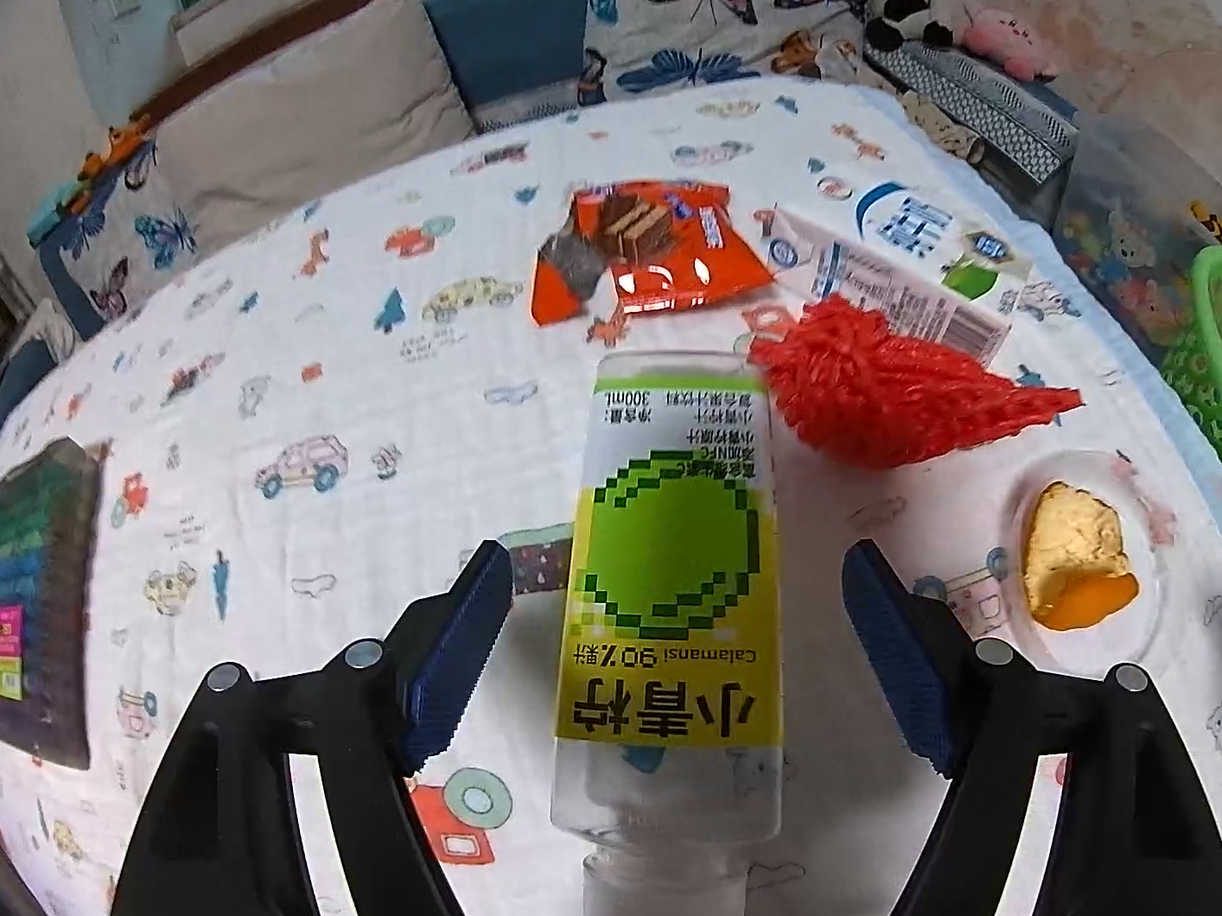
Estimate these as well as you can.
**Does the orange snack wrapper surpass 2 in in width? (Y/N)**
Y.

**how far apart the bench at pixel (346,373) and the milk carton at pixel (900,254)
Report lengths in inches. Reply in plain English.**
The distance is about 9.8 in.

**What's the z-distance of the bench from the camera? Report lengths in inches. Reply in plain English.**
Maybe 8.7 in.

